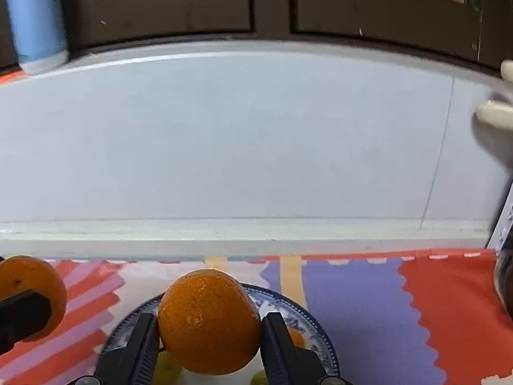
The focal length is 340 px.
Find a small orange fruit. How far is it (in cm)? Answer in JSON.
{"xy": [209, 319], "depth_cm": 10.8}
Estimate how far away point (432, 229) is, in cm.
36.4
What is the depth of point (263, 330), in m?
0.11
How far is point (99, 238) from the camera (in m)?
0.39
